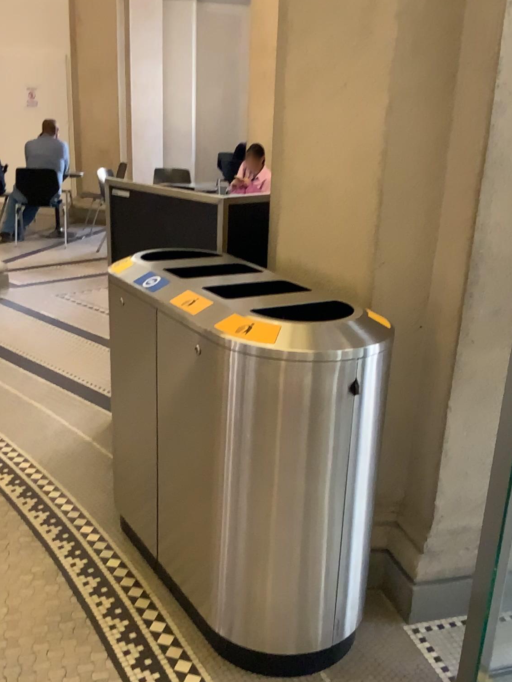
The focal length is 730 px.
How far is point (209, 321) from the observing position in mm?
1878

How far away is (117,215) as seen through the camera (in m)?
3.30

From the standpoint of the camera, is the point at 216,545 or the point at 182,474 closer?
the point at 216,545

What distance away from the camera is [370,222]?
2184 millimetres

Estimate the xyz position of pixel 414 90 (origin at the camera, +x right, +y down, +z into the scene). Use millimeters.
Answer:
(440, -698, 2042)

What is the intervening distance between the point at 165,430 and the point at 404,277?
85cm

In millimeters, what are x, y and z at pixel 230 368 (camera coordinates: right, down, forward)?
(-63, 69, 1776)

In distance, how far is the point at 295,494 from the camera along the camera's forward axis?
5.99 feet

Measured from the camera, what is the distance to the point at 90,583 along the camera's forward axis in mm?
2390

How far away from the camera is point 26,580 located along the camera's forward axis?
7.89 feet

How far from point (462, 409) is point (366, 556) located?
605mm

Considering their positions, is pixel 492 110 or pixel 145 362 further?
pixel 145 362

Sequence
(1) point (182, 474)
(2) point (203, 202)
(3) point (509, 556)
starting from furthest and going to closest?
(2) point (203, 202) → (3) point (509, 556) → (1) point (182, 474)

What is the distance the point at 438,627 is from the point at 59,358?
3.01 m

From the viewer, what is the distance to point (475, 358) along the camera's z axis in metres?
2.14

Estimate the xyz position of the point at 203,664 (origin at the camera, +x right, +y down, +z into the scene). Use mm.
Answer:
(-151, 926, 2044)

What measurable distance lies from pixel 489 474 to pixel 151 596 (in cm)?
113

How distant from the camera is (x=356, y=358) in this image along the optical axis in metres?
1.77

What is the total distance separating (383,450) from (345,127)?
105cm

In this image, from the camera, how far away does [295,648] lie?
6.56 ft

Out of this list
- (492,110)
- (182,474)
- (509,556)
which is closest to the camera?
(492,110)

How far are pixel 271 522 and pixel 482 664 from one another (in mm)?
746

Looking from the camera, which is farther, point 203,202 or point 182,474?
point 203,202
